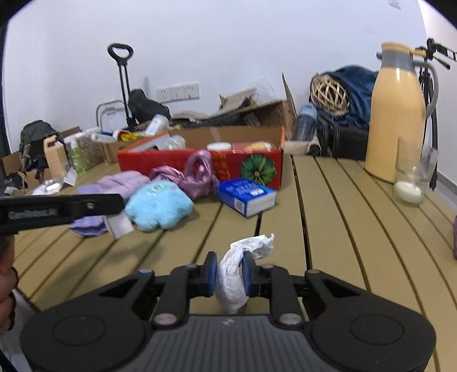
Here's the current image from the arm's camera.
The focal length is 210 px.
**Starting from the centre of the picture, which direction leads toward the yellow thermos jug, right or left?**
Right.

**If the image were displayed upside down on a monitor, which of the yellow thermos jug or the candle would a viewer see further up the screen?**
The candle.

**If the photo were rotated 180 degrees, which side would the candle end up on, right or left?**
Left.

